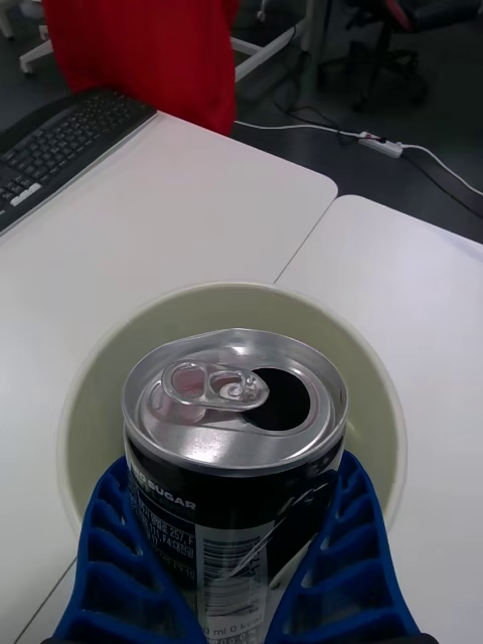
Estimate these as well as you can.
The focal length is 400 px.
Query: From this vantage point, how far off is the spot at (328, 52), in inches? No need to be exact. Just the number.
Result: 99
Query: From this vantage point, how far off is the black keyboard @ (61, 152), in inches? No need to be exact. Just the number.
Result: 28
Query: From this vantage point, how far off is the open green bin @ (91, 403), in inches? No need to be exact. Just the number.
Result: 10
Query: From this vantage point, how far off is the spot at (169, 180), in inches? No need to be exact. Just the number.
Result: 27
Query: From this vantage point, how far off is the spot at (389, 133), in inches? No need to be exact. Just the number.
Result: 82
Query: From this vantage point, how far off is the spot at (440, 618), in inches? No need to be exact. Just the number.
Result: 15
